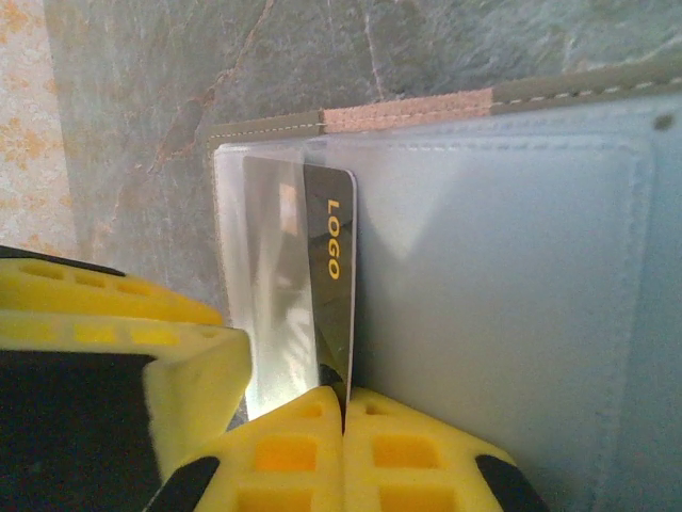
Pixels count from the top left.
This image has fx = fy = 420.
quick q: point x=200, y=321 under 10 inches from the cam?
yes
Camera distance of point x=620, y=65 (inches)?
2.1 inches
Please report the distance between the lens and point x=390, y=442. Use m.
0.071 metres
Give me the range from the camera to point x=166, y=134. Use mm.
189 millimetres
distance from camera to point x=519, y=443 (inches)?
2.6 inches
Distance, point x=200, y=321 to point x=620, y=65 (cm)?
11.9 centimetres
